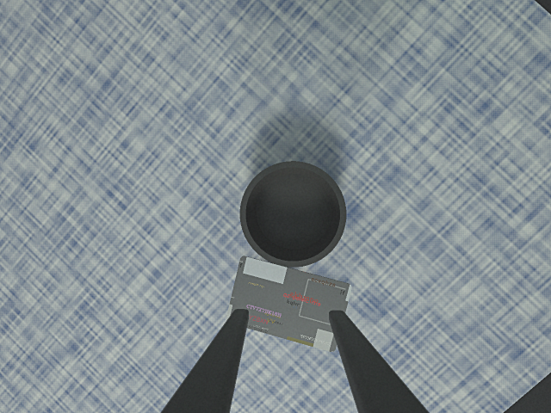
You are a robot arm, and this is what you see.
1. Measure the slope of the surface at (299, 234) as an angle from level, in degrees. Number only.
0
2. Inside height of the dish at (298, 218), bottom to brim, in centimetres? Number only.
3
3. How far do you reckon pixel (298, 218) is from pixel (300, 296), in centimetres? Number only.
6
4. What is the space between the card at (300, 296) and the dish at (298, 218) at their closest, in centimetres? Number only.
1
